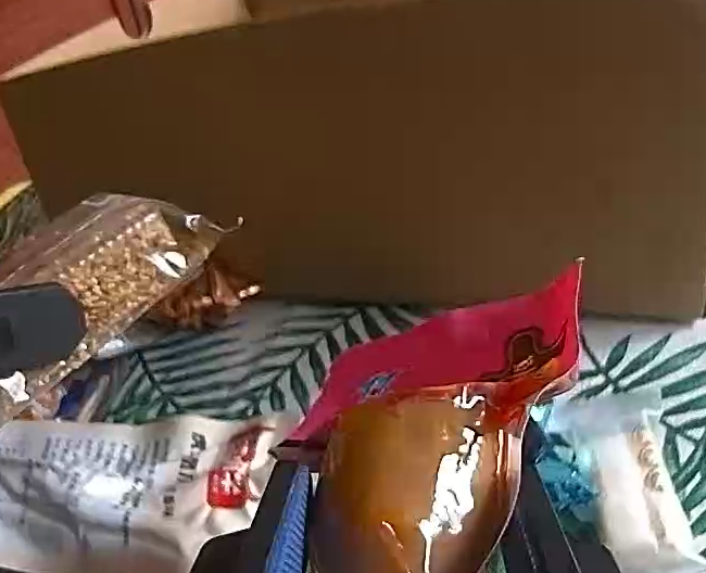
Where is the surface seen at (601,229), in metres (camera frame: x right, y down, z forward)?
(0.083, -0.020, 0.213)

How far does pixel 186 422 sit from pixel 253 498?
0.049 metres

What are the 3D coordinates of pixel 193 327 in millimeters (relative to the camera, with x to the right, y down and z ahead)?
(-69, 17, 286)

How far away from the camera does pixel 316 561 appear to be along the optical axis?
0.107 meters

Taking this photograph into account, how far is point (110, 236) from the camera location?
6.32 inches

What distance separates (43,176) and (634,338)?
271mm

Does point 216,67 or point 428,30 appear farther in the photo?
point 216,67

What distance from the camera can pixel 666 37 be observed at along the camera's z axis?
16.6 centimetres

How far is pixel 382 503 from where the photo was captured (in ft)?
0.346

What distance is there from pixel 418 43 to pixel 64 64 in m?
0.149

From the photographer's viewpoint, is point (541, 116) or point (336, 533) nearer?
point (336, 533)

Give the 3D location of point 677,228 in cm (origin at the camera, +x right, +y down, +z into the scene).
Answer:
(10.6, -2.0, 20.2)

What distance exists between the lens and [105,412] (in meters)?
0.252

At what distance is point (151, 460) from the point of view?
21.5 cm

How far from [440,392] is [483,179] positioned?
0.112 metres

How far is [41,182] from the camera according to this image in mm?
301

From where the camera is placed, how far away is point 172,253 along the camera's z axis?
0.559 feet

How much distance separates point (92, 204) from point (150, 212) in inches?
0.81

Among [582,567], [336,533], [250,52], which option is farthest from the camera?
[250,52]

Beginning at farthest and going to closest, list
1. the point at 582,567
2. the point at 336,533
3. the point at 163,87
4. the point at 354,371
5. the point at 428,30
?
the point at 163,87 → the point at 428,30 → the point at 354,371 → the point at 336,533 → the point at 582,567

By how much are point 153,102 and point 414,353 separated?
0.499 ft

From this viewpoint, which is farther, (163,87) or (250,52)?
(163,87)

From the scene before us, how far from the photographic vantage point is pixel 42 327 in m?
0.144
